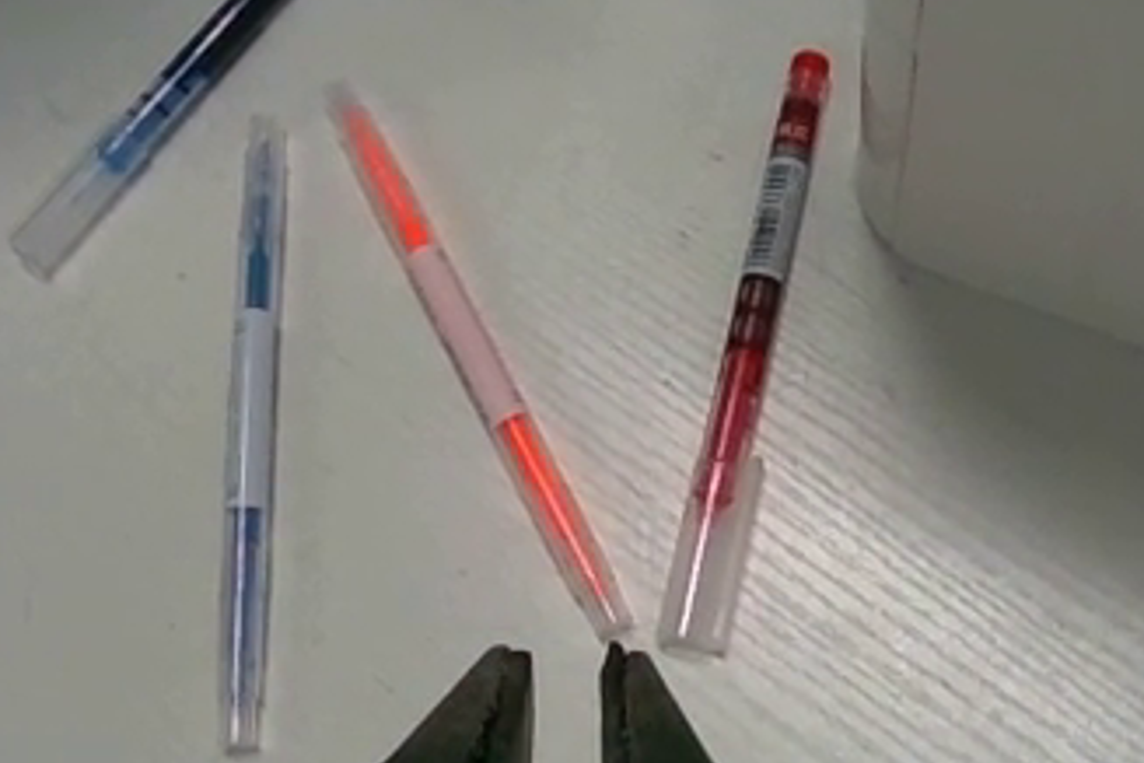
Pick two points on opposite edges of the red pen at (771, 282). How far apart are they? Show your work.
Real size ≈ 14.1 cm
Edge pixels: (690, 647), (822, 56)
Size in pixels = sqrt((822 - 690)^2 + (647 - 56)^2) = 606 px
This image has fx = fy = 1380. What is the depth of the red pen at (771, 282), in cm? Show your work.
Distance from the camera = focal length * real size / size in pixels = 1380 * 14.1 / 606 = 32.1 cm
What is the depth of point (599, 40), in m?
0.335
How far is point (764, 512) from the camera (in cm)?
29.8
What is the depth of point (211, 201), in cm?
33.8
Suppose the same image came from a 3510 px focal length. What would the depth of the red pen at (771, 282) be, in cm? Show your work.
Distance from the camera = focal length * real size / size in pixels = 3510 * 14.1 / 606 = 81.7 cm
